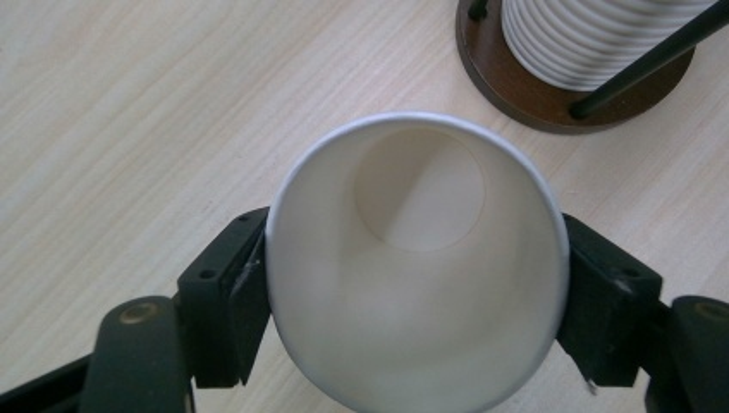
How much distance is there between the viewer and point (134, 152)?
0.574 feet

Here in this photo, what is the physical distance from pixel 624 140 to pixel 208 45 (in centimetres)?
20.5

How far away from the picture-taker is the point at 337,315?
0.311ft

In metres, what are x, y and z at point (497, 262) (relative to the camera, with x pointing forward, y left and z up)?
(0.097, -0.035, -0.014)

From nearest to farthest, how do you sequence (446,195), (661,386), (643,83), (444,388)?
(661,386)
(444,388)
(446,195)
(643,83)

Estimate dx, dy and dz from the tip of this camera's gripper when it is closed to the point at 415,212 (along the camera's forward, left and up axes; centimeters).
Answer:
(1.3, -0.7, 0.6)

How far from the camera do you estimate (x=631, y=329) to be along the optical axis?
65 millimetres

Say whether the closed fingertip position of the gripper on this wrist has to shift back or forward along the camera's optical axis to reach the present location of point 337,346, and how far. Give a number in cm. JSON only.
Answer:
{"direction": "back", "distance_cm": 2.5}

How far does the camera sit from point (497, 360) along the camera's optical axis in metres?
0.081

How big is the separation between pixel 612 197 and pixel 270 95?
0.551 feet

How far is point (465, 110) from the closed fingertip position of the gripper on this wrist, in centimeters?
9.2

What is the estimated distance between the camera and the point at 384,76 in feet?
0.589

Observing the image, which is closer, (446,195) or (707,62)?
(446,195)

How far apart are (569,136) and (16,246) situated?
0.860 ft

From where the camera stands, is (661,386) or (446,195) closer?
(661,386)

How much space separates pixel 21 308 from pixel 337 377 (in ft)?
0.559

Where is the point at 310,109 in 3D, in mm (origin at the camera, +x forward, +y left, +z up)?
(178, 26, 47)

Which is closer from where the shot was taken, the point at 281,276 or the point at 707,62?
the point at 281,276

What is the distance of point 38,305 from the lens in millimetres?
167

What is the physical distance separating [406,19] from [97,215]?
0.570 ft

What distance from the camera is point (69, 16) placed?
183 millimetres

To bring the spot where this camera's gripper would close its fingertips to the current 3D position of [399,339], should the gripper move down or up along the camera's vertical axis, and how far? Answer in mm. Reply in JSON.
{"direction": "down", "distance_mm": 26}

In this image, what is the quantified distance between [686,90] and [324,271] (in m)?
0.197

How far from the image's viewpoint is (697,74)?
0.179m

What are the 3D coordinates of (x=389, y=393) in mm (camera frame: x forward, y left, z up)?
(83, -6, -42)

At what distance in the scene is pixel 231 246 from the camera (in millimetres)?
75

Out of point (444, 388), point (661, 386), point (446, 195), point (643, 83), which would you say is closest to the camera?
point (661, 386)
